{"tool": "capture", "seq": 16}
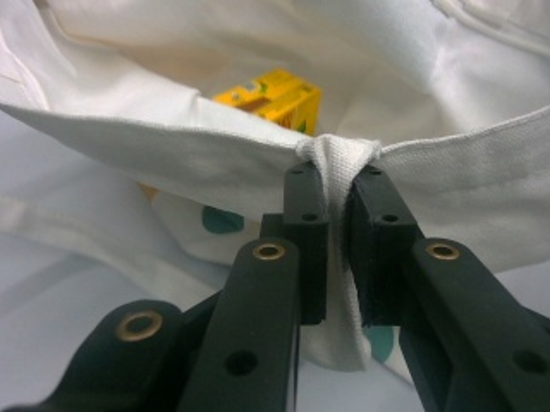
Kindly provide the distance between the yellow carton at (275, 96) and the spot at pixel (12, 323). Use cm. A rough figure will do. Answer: 21 centimeters.
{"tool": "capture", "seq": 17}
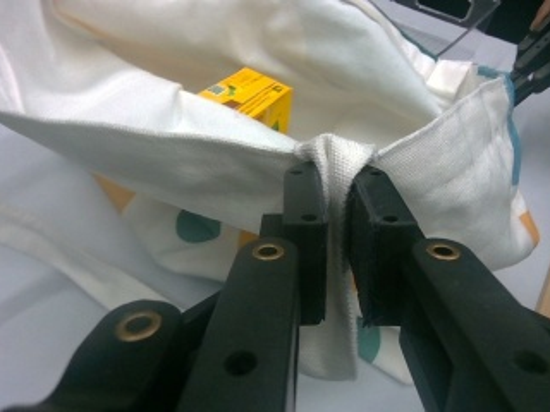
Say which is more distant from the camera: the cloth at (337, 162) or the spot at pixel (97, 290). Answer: The spot at pixel (97, 290).
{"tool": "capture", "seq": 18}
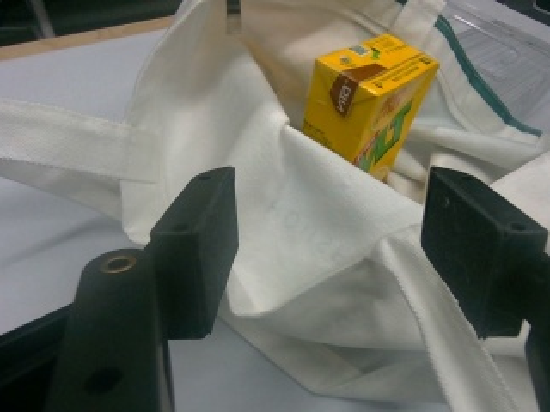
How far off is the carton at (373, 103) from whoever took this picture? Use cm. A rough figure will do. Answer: 18 centimeters.
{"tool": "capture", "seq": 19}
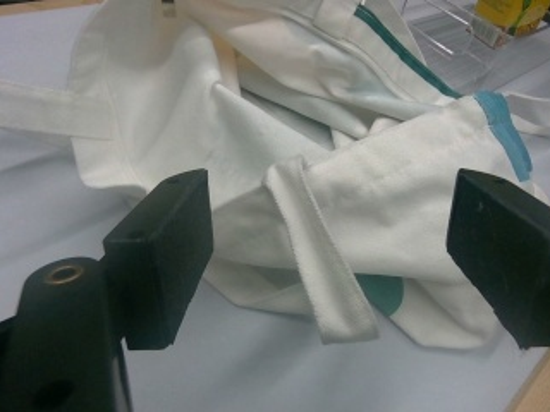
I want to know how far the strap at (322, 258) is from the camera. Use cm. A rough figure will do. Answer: 15 centimeters.
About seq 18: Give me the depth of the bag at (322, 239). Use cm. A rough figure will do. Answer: 18 centimeters.
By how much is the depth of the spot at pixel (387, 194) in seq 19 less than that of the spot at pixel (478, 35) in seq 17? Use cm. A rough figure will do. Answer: 39 centimeters.
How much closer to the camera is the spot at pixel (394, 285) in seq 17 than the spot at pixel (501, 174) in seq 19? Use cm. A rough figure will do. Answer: 11 centimeters.
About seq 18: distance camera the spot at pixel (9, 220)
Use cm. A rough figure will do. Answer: 23 centimeters.
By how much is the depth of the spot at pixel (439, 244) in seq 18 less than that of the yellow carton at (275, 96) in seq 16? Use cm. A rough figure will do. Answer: 14 centimeters.
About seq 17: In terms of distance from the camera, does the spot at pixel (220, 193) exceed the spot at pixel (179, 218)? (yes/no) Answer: No.
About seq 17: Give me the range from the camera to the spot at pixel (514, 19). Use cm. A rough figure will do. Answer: 61 centimeters.
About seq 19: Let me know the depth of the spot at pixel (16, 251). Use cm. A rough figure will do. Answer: 23 centimeters.
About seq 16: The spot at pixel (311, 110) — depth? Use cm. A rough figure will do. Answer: 25 centimeters.
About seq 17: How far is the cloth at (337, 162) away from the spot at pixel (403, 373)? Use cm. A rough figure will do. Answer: 17 centimeters.
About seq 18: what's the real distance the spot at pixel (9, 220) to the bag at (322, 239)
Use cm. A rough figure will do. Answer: 19 centimeters.
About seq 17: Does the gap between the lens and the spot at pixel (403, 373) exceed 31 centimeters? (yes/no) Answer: No.
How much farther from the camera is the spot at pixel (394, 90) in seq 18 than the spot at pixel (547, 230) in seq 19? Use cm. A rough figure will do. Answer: 11 centimeters.
